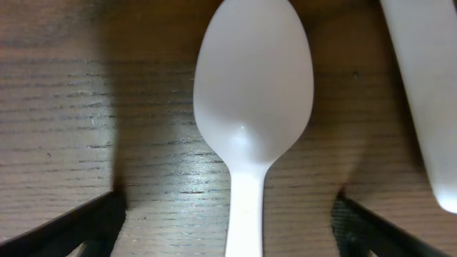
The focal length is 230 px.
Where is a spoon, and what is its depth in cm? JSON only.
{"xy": [253, 86], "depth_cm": 6.2}
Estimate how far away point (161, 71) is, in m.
0.070
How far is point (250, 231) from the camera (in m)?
0.101
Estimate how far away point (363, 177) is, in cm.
8.8
